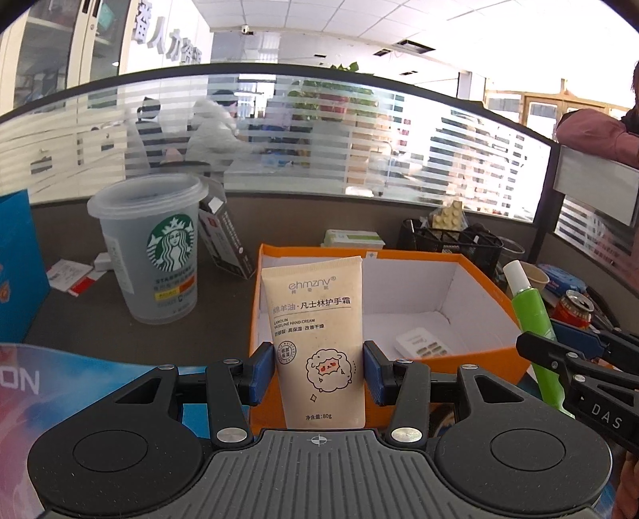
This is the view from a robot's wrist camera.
- I'd like the distance from the camera to the translucent grey plastic cup at (150,248). Report lengths in centimetres. Leave out the unit.
= 30.1
- Camera-to-cream plastic hand-cream tube at (320,339) range? Report lengths in centimetres. Leave out the unit.
= 14.0
- Which of the surface at (235,92) and the surface at (95,331) is the camera farther from?
= surface at (235,92)
- What distance separates the surface at (519,310) from the translucent grey plastic cup at (150,248)? Report lengths in centimetres. Leave out the unit.
= 36.6
- Please tell me whether the surface at (116,235) or the surface at (318,135) is farther from the camera.
= surface at (318,135)
